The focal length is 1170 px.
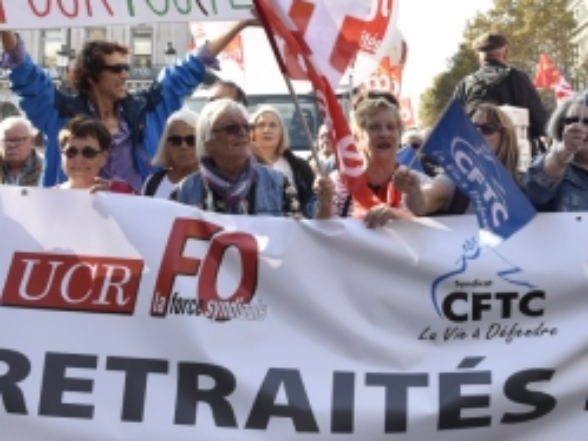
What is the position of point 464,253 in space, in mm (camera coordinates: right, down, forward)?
(693, 136, 4754)

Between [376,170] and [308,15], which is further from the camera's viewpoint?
[376,170]

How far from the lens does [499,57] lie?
341 inches

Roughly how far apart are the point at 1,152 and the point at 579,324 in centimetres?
381

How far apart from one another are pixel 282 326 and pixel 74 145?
132 cm

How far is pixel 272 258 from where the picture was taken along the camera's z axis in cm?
473

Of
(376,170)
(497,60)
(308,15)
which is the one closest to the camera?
(308,15)

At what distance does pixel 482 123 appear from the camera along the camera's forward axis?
5.18m

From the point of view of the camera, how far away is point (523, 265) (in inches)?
188

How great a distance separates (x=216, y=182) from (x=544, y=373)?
5.26ft

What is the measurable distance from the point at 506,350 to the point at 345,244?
2.56 feet

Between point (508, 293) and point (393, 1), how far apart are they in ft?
18.0

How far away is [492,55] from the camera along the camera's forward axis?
8.64m

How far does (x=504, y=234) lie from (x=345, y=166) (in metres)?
0.70

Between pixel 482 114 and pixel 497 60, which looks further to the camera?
pixel 497 60

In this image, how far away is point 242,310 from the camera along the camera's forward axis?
4.72 meters

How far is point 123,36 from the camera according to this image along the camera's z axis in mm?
77138

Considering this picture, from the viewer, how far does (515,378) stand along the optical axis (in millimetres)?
4702

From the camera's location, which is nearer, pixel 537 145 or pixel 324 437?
pixel 324 437

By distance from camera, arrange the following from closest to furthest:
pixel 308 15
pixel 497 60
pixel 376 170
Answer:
pixel 308 15 → pixel 376 170 → pixel 497 60

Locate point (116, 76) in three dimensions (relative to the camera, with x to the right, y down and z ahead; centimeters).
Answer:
(-88, -73, 598)

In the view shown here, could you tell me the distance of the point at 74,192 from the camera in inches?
190

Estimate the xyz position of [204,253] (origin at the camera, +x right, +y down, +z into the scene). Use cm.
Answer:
(-35, 13, 474)
